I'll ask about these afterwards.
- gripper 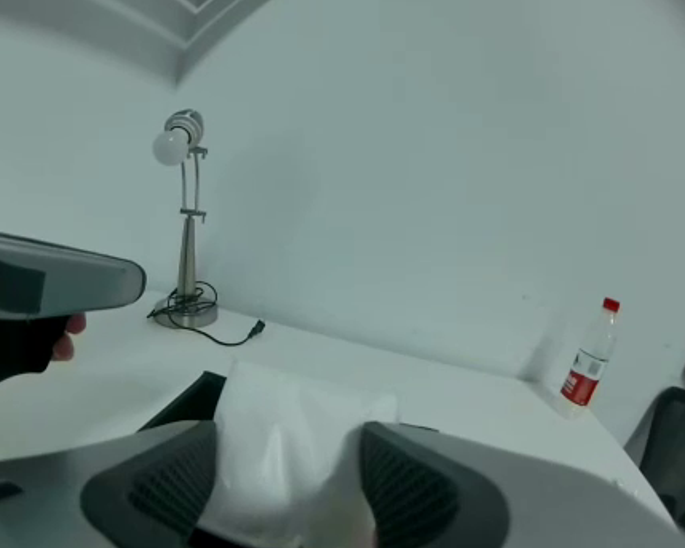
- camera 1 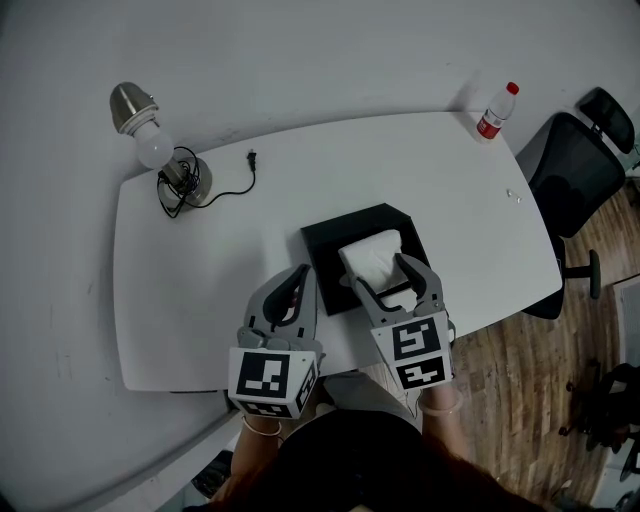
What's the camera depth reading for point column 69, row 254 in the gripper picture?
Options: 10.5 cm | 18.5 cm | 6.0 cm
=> 6.0 cm
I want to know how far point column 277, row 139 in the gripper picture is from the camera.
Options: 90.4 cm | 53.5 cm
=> 53.5 cm
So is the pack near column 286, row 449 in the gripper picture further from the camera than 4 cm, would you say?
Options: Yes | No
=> Yes
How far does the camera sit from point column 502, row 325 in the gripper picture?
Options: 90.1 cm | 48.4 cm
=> 48.4 cm
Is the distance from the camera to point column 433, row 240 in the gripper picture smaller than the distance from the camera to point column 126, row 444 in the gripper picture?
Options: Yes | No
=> No
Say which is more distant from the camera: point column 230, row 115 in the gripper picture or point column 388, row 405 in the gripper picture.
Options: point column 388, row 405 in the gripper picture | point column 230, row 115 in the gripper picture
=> point column 230, row 115 in the gripper picture
